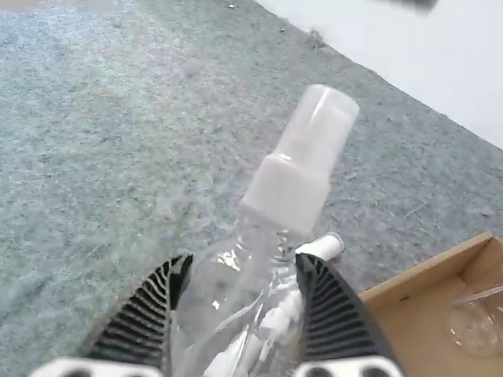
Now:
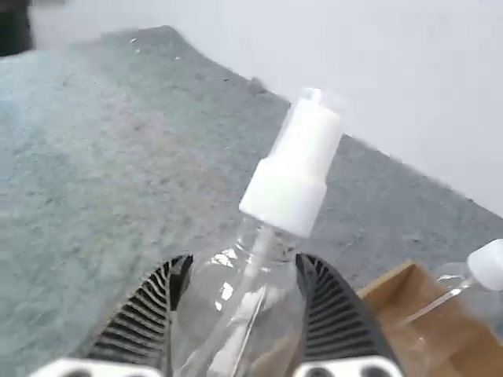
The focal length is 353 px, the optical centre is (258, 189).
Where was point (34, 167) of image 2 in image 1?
[89, 107]
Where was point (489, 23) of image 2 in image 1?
out of view
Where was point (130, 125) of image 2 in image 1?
[184, 71]
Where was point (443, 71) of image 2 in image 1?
out of view
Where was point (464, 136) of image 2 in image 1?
out of view
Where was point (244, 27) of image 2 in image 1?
out of view
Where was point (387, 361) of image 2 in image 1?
on the gripper
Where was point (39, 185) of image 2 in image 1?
[93, 125]
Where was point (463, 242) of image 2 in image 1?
out of view
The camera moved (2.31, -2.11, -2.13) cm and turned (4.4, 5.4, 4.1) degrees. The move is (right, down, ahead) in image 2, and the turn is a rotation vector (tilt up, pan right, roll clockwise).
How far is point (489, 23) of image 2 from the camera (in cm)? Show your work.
In image 1: out of view, so can't triangulate
Depth ≈ 40.5 cm
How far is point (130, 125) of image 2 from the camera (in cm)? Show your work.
In image 1: (184, 71)
Lens distortion: small
With the camera's turn undone = (184, 71) rotated by (-4.4, -5.4, -4.1) degrees = (143, 105)
Parallax in y = 105 - 125 = -20 px
Pixels from centre = 105 - 189 = -84 px
Depth = (focal length × move down - pixels from centre × move ahead) / parallax = (353 × (-2.11) - (-84) × (-2.13)) / (-20) = (-744.83 - 178.92) / (-20) = -923.75 / (-20) = 46.2 cm
